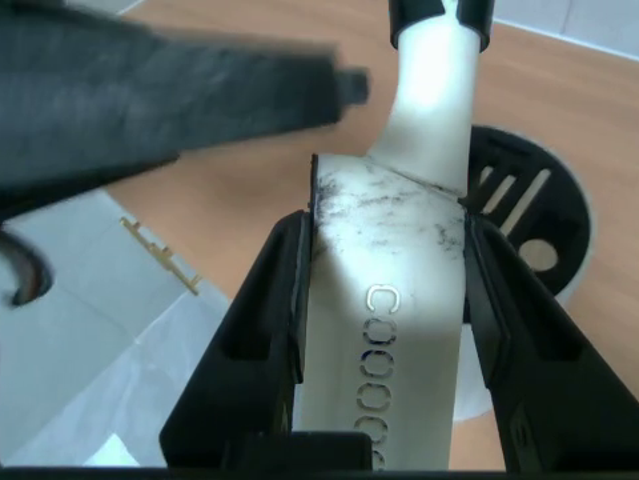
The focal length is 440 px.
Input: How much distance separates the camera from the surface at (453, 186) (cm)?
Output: 12.3 centimetres
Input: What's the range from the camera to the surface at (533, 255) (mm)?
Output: 238 millimetres
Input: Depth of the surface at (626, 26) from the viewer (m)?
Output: 0.593 metres
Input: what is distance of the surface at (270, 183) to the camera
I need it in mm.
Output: 604 millimetres
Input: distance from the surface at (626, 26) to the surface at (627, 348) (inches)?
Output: 18.9 inches
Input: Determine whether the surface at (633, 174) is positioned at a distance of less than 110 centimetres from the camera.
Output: yes
